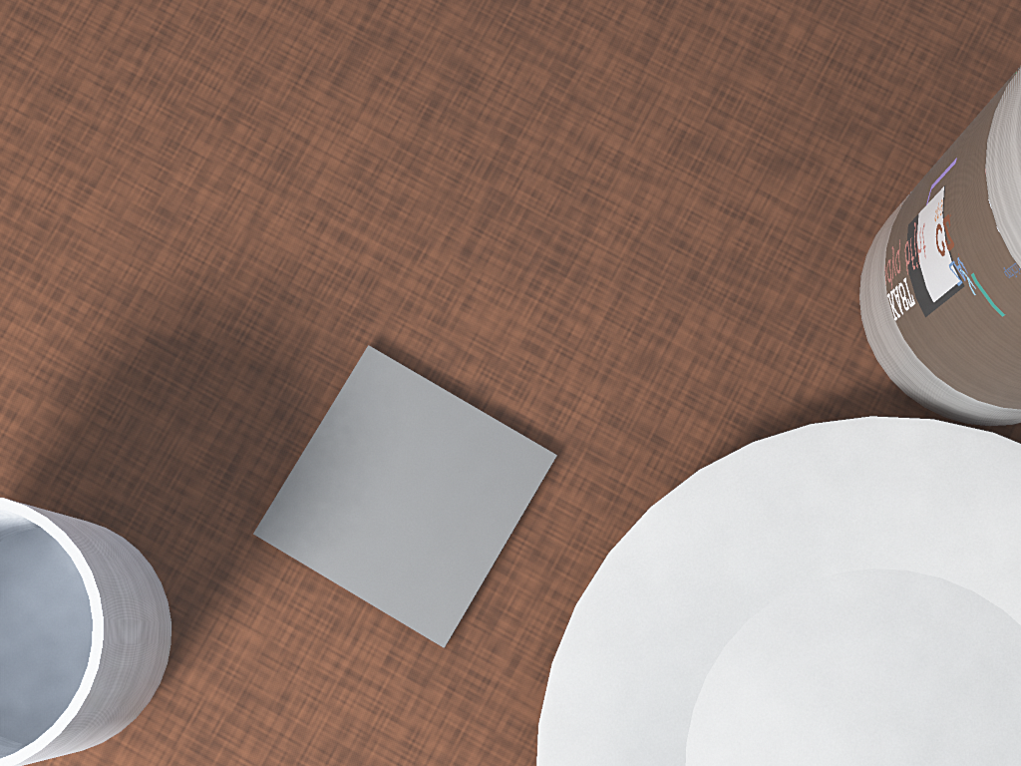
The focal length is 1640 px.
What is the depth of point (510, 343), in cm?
56.4
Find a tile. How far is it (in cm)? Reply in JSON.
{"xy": [406, 496], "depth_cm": 55.1}
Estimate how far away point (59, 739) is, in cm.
46.3
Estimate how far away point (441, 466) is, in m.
0.55
